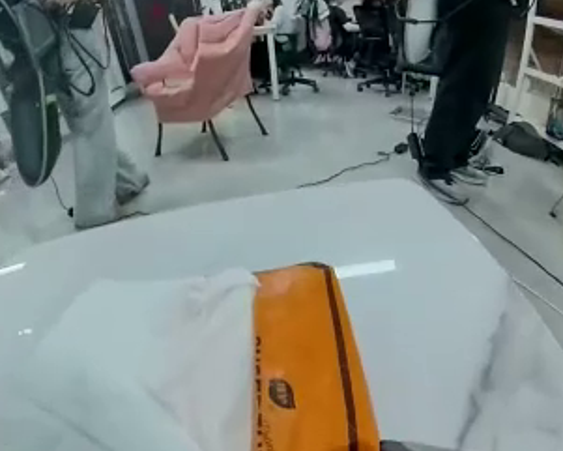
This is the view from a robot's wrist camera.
Of the spot at pixel (296,53) and the spot at pixel (36,204), the lower depth value goes to the spot at pixel (36,204).
The spot at pixel (313,47) sits 3.18 m from the camera.
Of the spot at pixel (300,118) and the spot at pixel (307,182), the one nearer the lens is the spot at pixel (307,182).
The range from the camera to the spot at pixel (418,246) is 0.28 m.
In this image, the depth of the spot at pixel (444,167) is roughly 1.28 m.
